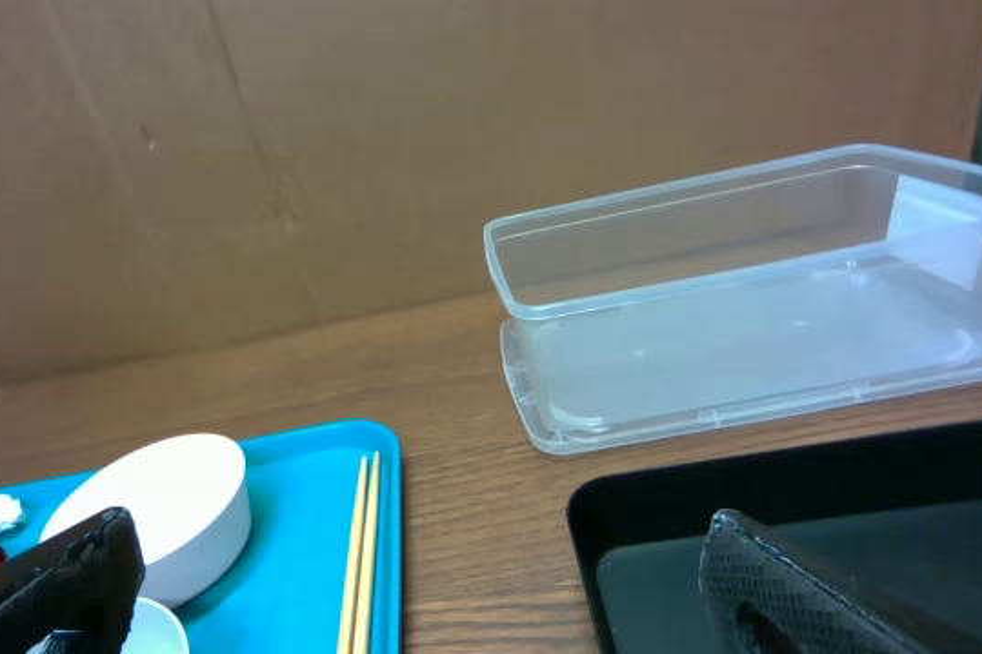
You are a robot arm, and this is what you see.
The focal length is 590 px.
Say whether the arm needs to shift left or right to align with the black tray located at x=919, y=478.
right
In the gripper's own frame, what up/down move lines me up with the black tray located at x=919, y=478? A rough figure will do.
down 4 in
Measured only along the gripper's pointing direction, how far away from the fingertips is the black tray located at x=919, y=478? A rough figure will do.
around 6 in
